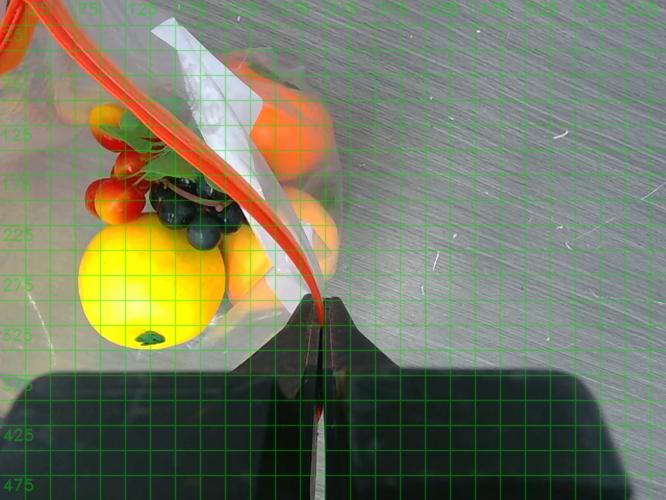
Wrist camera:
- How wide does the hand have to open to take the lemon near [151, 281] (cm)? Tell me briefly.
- Close to 7.4 centimeters.
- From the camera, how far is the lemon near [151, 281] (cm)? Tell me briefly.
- Maybe 20.8 centimeters.
